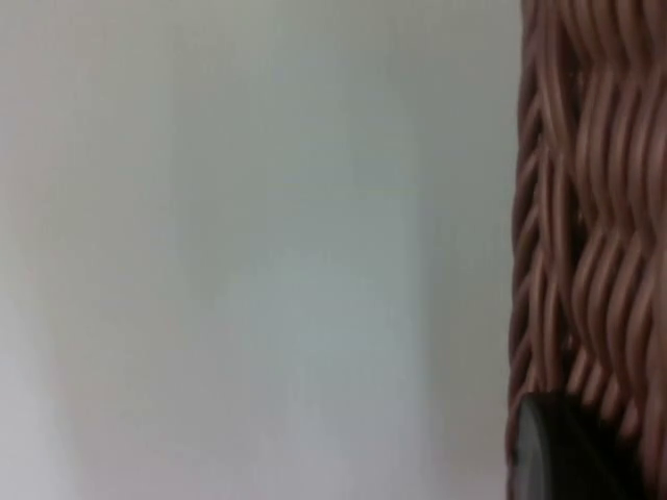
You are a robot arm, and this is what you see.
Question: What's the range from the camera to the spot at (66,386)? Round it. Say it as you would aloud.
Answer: Twenty-one centimetres

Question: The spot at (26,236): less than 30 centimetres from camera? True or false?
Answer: True

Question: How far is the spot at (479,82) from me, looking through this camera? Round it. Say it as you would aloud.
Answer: Twenty-seven centimetres

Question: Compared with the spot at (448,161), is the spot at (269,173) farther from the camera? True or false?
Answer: False

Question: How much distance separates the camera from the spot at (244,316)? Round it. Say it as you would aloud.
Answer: Twenty-three centimetres

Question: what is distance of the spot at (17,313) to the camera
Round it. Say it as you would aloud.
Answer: Twenty centimetres

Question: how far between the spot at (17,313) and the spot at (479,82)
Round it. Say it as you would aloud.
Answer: Twenty centimetres

